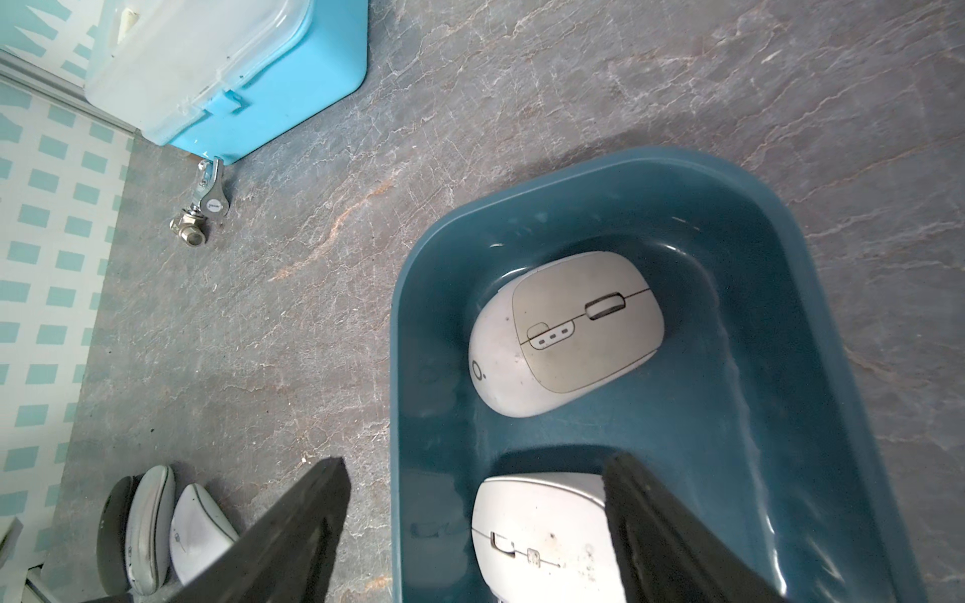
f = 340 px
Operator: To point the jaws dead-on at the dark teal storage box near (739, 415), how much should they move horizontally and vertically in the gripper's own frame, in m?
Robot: right 0.116m, down 0.025m
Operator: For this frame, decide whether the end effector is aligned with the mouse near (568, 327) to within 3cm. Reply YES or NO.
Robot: NO
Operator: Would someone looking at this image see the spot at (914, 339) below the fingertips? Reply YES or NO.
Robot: NO
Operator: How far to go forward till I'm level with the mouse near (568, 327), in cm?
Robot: 7.1cm
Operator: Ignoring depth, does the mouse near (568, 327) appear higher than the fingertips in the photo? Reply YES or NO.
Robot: YES
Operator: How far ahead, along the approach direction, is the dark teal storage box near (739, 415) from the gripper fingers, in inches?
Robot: 1.9in
